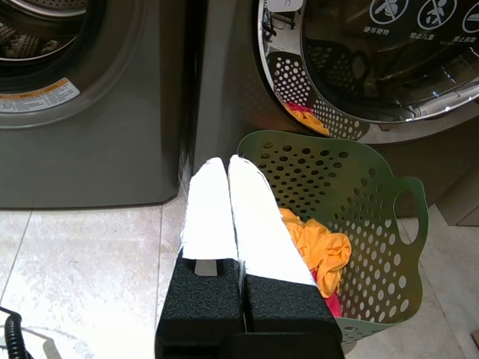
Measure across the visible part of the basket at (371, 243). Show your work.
True size ≈ 35.3 cm
Edges: (313, 137), (411, 316)
Apparent size = √((411 − 313)² + (316 − 137)²) = 204 px
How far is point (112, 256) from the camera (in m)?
0.82
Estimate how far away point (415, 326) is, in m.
0.76
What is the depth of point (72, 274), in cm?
77.9
